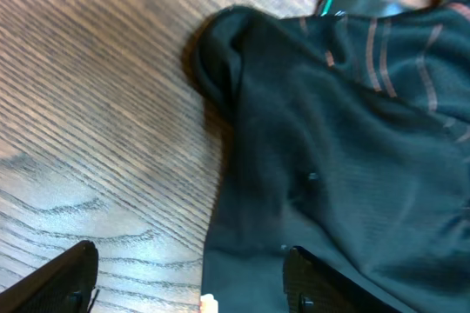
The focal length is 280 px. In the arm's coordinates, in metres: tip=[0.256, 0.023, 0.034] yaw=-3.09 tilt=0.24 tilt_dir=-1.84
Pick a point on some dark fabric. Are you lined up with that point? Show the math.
Dark fabric: at (338, 90)
Spot straight below the gripper: (184, 205)
Offset right in the image ≈ 0.062 m
Offset up in the image ≈ 0.056 m
Image right, in the arm's axes = (cos(yaw), sin(yaw)) = (cos(-3.09), sin(-3.09)) = (-0.999, -0.052)
Image up, in the arm's axes = (-sin(yaw), cos(yaw)) = (0.052, -0.999)
Move = offset right × image right + offset up × image up = 0.062 × (-0.999, -0.052) + 0.056 × (0.052, -0.999) = (-0.059, -0.059) m
New position = tip + move = (0.256, 0.023) + (-0.059, -0.059) = (0.197, -0.036) m
Distance to move = √((-0.059)² + (-0.059)²) = 0.083 m
Lined up (within 0.02 m)? 0.083 ≥ 0.02, so no
